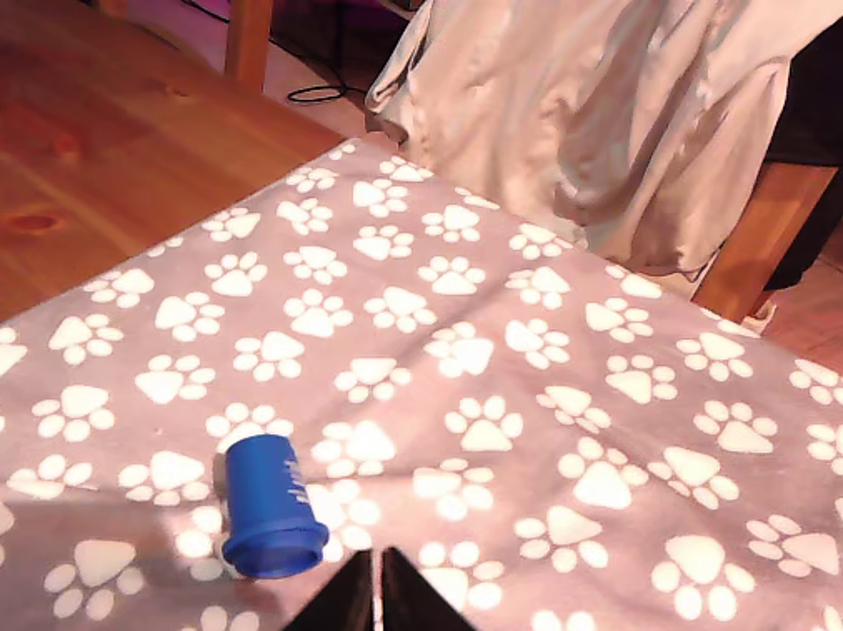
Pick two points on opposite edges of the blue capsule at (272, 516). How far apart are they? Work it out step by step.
Physical size ≈ 4.9 cm
Edges: (265, 436), (279, 578)
Size in pixels = √((279 - 265)² + (578 - 436)²) = 143 px
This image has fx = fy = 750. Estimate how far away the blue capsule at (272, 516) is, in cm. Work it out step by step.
Distance from the camera = focal length × physical size / size in pixels = 750 × 4.9 / 143 = 25.7 cm
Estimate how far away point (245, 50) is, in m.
0.724
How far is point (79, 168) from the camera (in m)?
0.450
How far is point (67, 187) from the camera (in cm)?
43.7
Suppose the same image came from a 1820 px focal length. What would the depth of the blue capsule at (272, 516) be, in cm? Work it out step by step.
Distance from the camera = focal length × physical size / size in pixels = 1820 × 4.9 / 143 = 62.4 cm
